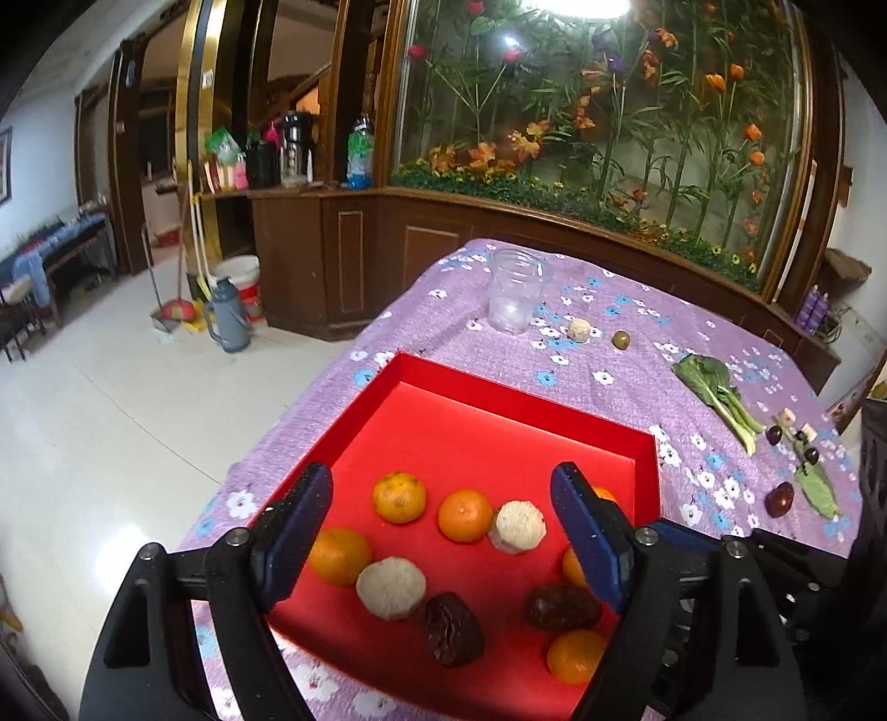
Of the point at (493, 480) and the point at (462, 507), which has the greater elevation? point at (462, 507)
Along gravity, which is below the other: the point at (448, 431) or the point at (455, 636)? point at (448, 431)
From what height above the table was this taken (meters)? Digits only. 0.202
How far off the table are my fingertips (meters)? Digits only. 0.093
